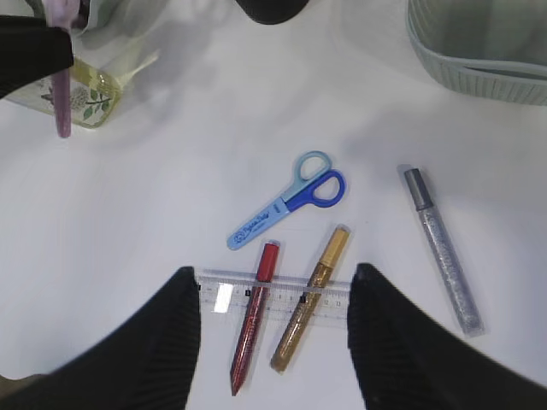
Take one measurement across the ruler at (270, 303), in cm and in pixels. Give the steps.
True span ≈ 3.4 cm
Endpoints: (269, 319), (272, 280)
Span in the image = √((272 - 269)² + (319 - 280)²) = 39 px
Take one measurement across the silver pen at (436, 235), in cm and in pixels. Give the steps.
True span ≈ 12.9 cm
Endpoints: (411, 169), (475, 335)
Span in the image = √((475 - 411)² + (335 - 169)²) = 178 px
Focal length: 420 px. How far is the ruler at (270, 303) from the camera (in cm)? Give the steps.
Distance from the camera = focal length × true span / span in the image = 420 × 3.4 / 39 = 36.6 cm
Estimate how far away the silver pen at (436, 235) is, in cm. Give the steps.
Distance from the camera = focal length × true span / span in the image = 420 × 12.9 / 178 = 30.4 cm
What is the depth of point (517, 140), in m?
0.318
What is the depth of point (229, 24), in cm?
43.6
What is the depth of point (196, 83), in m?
0.441
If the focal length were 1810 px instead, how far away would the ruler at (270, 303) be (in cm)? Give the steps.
Distance from the camera = focal length × true span / span in the image = 1810 × 3.4 / 39 = 157.8 cm
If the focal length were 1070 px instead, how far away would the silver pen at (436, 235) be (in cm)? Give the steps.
Distance from the camera = focal length × true span / span in the image = 1070 × 12.9 / 178 = 77.5 cm
